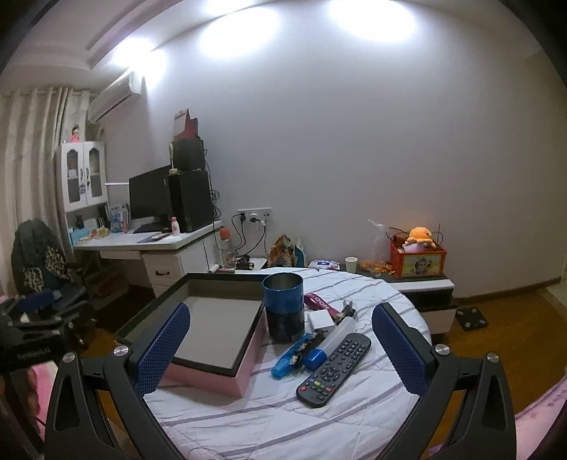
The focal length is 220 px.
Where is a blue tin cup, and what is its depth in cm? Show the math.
Location: (283, 308)
Opposite edges: (265, 309), (303, 306)
Size in pixels = √((303 − 265)² + (309 − 306)²) = 38 px
Physical size ≈ 6.1 cm
Distance = focal length × physical size ÷ size in pixels = 220 × 6.1 ÷ 38 = 35.3 cm
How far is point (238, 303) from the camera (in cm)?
47.7
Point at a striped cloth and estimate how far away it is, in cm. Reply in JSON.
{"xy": [283, 420], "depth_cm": 19.3}
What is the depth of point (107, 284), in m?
1.77
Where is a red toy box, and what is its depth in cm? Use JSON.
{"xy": [419, 259], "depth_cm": 104.0}
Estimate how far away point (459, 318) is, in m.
1.10
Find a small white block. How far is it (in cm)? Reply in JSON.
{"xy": [320, 320], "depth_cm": 36.8}
